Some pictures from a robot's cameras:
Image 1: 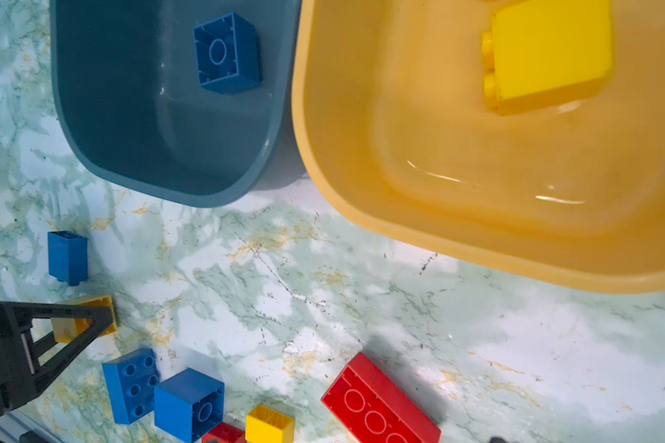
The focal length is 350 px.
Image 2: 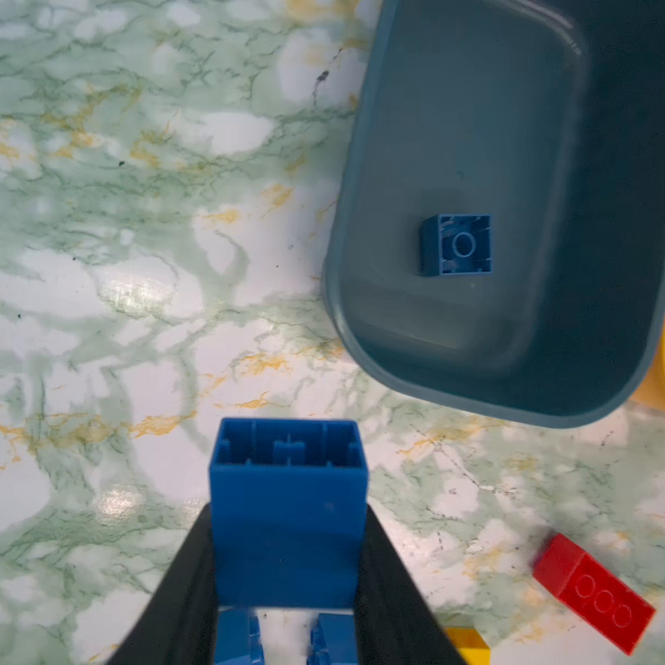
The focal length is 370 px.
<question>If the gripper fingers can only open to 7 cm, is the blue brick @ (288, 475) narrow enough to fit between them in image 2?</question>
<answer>yep</answer>
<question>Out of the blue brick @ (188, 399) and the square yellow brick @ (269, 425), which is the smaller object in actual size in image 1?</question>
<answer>the square yellow brick</answer>
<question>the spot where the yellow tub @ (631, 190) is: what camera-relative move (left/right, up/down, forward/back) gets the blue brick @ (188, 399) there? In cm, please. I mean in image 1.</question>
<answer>right 23.5 cm, up 12.1 cm, back 9.7 cm</answer>
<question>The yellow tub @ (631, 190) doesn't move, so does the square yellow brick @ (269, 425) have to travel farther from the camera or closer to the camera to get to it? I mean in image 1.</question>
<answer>closer</answer>
